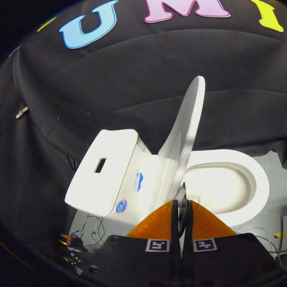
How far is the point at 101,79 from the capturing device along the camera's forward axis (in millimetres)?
591

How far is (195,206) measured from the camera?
0.115m

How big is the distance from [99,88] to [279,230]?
4.731ft

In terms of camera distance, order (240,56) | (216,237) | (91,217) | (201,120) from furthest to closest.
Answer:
(91,217) → (201,120) → (240,56) → (216,237)

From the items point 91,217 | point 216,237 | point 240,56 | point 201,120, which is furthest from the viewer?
point 91,217

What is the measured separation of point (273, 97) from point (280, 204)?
2.727 ft

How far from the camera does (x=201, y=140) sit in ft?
2.645

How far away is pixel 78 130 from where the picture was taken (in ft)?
2.866

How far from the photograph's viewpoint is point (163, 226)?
0.291 feet

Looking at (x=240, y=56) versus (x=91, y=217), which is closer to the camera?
(x=240, y=56)

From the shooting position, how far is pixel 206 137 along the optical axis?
0.781 m

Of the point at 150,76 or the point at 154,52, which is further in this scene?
the point at 150,76

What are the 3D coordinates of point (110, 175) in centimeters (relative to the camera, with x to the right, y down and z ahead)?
(-10.7, 11.0, 41.8)

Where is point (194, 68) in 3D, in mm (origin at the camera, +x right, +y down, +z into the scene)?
(190, -371, 491)

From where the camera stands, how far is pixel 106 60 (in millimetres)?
510

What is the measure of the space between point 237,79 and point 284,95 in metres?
0.336

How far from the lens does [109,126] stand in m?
0.818

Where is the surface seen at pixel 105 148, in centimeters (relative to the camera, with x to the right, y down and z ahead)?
(-14.6, 1.9, 52.7)

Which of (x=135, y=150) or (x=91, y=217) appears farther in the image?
(x=91, y=217)

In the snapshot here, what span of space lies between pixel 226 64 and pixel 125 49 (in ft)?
1.445

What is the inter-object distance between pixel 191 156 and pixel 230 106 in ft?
1.215

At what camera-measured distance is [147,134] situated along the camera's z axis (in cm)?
82.8

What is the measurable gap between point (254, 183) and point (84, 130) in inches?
38.20
